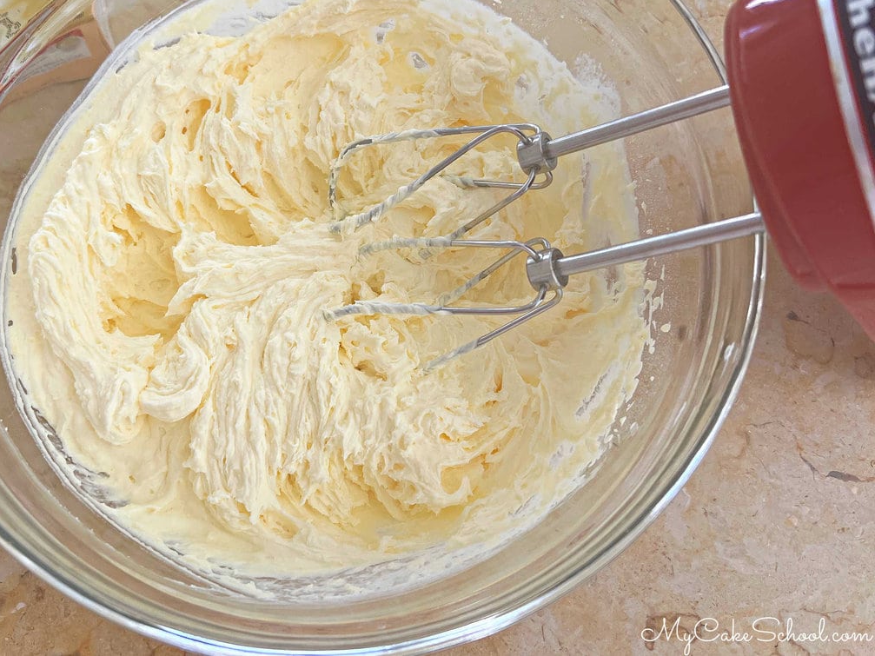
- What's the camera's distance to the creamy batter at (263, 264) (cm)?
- That's 31.4 cm.
